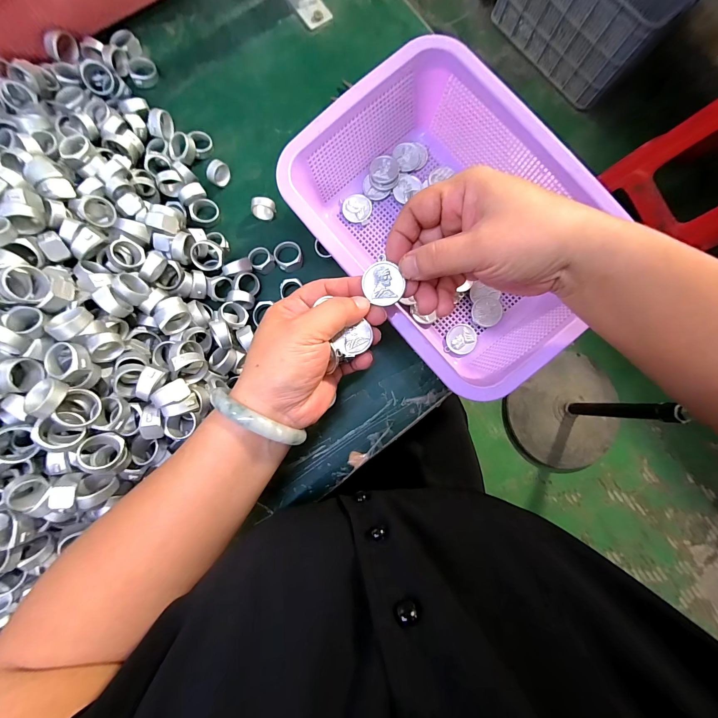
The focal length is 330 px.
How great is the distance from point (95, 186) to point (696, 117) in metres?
1.299

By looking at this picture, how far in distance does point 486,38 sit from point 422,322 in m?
1.506

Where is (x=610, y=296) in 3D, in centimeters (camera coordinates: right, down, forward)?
(14.1, -3.5, 18.5)

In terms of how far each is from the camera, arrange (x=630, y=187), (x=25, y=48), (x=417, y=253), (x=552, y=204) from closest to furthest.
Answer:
(x=552, y=204)
(x=417, y=253)
(x=25, y=48)
(x=630, y=187)

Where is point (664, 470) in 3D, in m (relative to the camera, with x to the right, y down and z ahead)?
(0.978, 0.357, 1.054)

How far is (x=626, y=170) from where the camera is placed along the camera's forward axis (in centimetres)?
101.1

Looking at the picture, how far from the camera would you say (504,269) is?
18.2 centimetres

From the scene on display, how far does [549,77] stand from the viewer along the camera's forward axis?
1.155 meters

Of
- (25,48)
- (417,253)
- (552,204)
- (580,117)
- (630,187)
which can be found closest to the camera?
(552,204)

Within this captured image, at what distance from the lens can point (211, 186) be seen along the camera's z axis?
0.336 metres

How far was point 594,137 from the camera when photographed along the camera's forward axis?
46.60 inches

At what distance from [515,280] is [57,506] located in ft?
1.091

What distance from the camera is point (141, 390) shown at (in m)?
0.243

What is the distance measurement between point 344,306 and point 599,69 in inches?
56.29

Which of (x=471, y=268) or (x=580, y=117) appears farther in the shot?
(x=580, y=117)

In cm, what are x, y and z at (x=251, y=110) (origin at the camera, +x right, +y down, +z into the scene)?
(-11.1, -25.6, 34.0)

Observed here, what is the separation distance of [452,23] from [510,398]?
1.321 m

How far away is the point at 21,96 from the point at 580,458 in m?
1.369

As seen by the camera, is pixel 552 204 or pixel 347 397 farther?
pixel 347 397

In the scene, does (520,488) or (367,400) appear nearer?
(367,400)

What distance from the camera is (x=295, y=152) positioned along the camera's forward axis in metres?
0.268

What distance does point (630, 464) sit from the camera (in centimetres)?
106.7

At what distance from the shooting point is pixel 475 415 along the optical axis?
104.7cm
